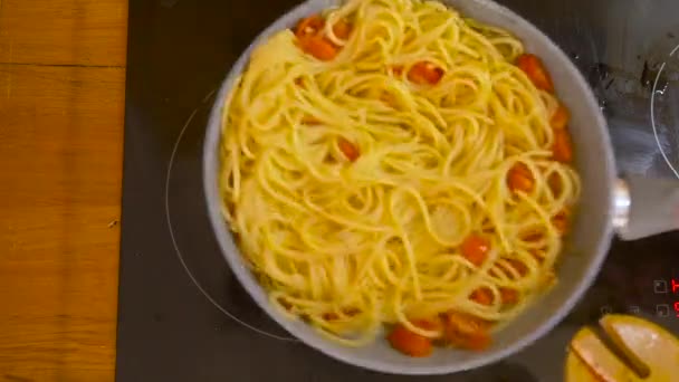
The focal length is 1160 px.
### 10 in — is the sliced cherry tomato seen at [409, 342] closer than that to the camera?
No.

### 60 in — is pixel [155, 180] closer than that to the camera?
Yes.

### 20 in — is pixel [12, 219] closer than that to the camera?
No.

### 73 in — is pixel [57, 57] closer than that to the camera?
Yes.

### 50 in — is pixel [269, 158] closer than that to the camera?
Yes.

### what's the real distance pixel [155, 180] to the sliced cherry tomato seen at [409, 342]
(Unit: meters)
0.199 m.

